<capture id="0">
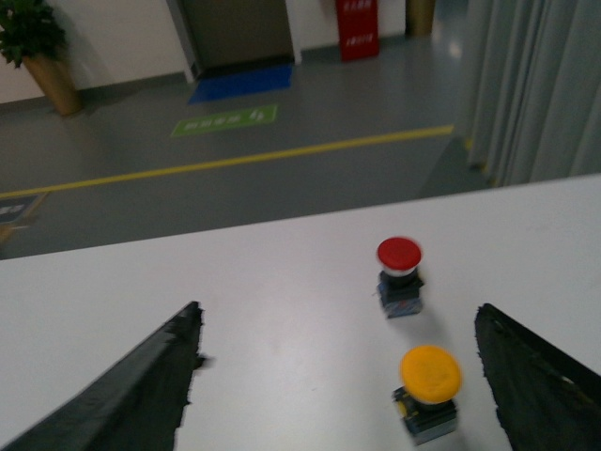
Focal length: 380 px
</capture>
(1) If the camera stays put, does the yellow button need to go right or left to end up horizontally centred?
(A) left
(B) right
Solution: A
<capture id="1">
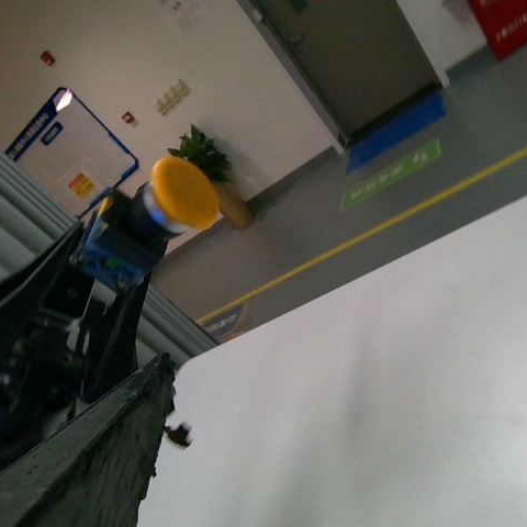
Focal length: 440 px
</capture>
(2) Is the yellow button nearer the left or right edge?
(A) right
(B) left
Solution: B
